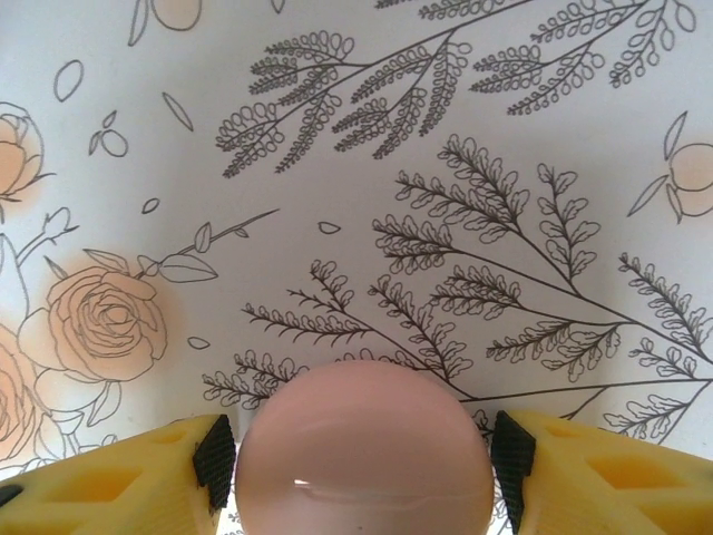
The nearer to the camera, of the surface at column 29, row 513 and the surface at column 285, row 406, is the surface at column 29, row 513.
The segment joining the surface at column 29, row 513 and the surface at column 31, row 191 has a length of 61 millimeters.
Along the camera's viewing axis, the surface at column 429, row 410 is 79 millimeters out.
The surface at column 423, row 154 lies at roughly 81 millimeters from the camera.
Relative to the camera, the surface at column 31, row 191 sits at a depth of 87 millimeters.
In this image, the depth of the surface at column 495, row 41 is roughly 76 millimeters.
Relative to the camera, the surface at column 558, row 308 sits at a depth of 86 millimeters.
